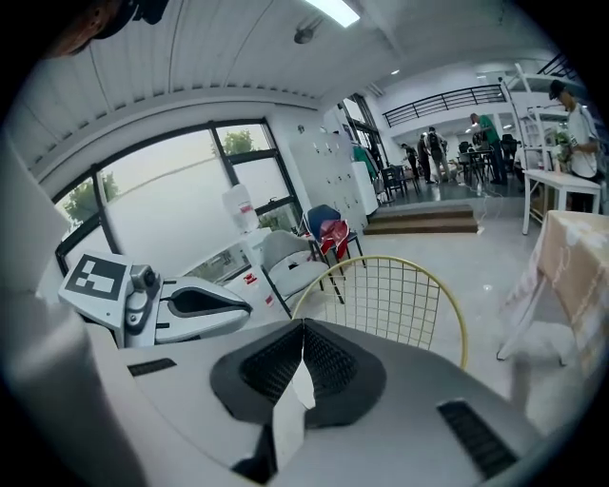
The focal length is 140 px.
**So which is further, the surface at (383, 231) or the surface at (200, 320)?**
surface at (383, 231)

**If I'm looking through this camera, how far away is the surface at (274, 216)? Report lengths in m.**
2.32

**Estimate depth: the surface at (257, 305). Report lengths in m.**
1.37

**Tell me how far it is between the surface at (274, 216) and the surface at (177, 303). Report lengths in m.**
2.28

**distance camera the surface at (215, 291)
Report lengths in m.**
0.16

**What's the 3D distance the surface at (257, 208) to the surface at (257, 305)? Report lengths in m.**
1.36

